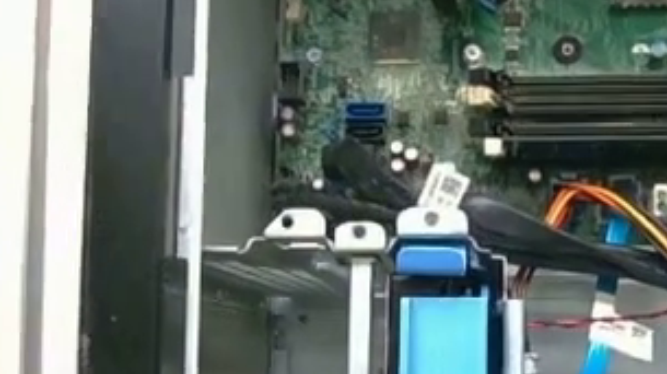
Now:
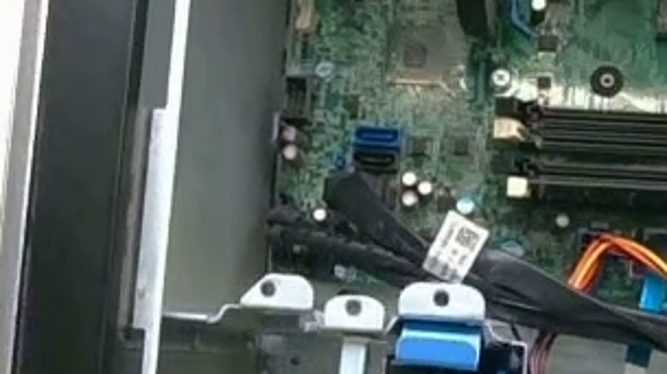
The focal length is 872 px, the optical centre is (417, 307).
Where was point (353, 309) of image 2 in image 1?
[358, 233]
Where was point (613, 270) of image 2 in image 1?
[582, 217]
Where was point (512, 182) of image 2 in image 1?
[488, 143]
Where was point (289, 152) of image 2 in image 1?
[287, 129]
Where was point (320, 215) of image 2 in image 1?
[318, 184]
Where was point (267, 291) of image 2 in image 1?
[286, 223]
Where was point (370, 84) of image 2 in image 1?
[356, 65]
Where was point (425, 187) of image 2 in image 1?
[411, 153]
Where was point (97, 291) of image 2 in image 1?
[148, 227]
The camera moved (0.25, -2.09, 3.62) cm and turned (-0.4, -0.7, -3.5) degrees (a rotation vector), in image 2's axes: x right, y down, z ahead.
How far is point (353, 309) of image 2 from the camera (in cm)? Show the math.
Same point in image 1: (358, 233)
Lens distortion: small
Corrected for the turn = (358, 233) rotated by (0.4, 0.7, 3.5) degrees = (373, 224)
Disparity in y = 224 - 309 = -85 px
Pixels from centre = 224 - 307 = -83 px
Depth = (focal length * move down - pixels from centre * move ahead) / disparity = (872 * (-2.09) - (-83) * 3.62) / (-85) = (-1822.48 - (-300.46)) / (-85) = -1522.02 / (-85) = 17.9 cm
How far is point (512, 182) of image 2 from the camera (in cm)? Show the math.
Same point in image 1: (488, 143)
Lens distortion: small
Corrected for the turn = (488, 143) rotated by (0.4, 0.7, 3.5) degrees = (509, 141)
Disparity in y = 141 - 182 = -41 px
Pixels from centre = 141 - 307 = -166 px
Depth = (focal length * move down - pixels from centre * move ahead) / disparity = (872 * (-2.09) - (-166) * 3.62) / (-41) = (-1822.48 - (-600.92)) / (-41) = -1221.56 / (-41) = 29.8 cm
